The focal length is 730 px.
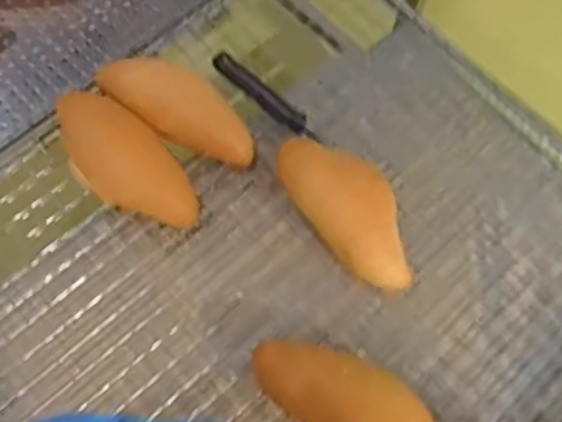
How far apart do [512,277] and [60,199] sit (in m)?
0.369

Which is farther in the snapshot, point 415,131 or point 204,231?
point 415,131

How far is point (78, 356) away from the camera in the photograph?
540 millimetres

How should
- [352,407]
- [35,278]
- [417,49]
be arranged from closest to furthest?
[352,407] → [35,278] → [417,49]

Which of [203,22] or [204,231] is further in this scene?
[203,22]

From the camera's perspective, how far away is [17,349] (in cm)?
53.5

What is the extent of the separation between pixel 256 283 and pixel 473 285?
17.2cm

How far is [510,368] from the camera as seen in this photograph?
1.905ft

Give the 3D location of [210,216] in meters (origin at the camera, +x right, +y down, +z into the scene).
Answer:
(-0.059, 0.004, 0.606)

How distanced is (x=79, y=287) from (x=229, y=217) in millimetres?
136

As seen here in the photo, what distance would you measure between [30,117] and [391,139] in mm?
318

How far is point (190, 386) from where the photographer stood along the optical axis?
53.6cm

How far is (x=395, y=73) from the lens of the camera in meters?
0.692

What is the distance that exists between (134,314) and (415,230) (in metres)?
0.242

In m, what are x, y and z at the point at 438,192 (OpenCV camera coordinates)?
(0.130, -0.016, 0.642)

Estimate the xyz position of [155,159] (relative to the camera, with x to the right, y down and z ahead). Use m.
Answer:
(-0.096, -0.040, 0.547)

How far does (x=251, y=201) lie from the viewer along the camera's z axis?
0.615 metres

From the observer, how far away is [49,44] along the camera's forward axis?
2.160ft

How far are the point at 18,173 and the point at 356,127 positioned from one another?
0.967ft

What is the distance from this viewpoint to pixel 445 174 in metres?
0.650

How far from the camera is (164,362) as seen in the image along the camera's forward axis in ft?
1.777

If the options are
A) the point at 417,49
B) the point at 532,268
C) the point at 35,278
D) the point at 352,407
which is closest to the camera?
the point at 352,407

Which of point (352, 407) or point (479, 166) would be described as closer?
point (352, 407)
